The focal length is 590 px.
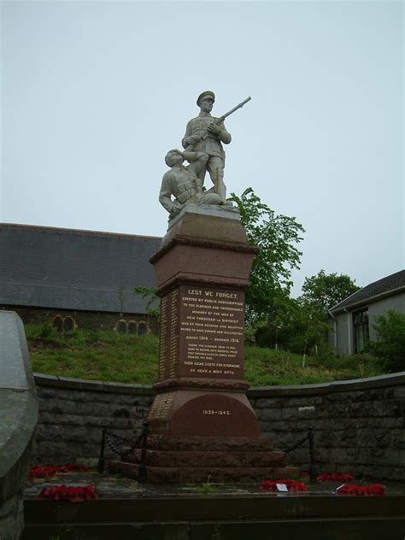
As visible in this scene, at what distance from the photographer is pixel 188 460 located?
762 centimetres

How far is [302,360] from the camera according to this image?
21328mm

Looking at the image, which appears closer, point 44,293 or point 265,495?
point 265,495

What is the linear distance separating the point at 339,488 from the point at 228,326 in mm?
2863

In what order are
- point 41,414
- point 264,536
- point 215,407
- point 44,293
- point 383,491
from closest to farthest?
point 264,536 → point 383,491 → point 215,407 → point 41,414 → point 44,293

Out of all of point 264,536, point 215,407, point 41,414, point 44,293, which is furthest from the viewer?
point 44,293

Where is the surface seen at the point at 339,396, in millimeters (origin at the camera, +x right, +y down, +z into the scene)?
(2312, 2124, 9961)

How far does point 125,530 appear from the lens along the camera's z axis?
494 centimetres

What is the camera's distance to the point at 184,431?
8008 millimetres

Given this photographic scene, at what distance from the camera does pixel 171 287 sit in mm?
8969

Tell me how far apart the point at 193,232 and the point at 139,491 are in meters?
4.08

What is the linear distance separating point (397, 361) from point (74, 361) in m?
10.9

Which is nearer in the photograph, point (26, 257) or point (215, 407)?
point (215, 407)

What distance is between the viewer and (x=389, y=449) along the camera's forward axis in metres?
8.54

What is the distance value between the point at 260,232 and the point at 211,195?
1767 centimetres

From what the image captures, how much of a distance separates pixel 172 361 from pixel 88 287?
1283 inches

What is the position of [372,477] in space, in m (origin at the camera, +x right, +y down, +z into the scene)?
(2.51, 3.05, 8.71)

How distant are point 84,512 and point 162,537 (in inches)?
28.2

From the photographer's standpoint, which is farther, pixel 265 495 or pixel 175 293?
pixel 175 293

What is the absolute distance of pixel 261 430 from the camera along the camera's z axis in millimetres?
11367

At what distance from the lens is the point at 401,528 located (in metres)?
5.57

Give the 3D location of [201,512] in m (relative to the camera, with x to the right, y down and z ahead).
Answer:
(-0.01, 2.23, 5.45)

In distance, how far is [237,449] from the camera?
8.04 metres
